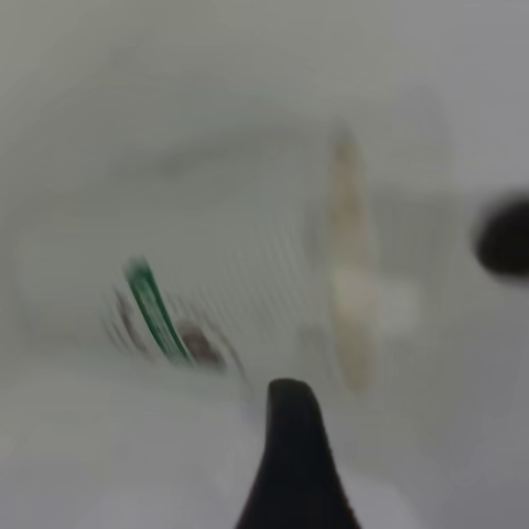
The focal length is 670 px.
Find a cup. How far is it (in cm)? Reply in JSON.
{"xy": [224, 287], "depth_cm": 29.9}
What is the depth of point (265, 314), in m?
0.294
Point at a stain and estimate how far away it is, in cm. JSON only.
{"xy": [506, 236], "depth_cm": 26.5}
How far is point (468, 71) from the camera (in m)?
0.267
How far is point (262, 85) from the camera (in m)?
0.290
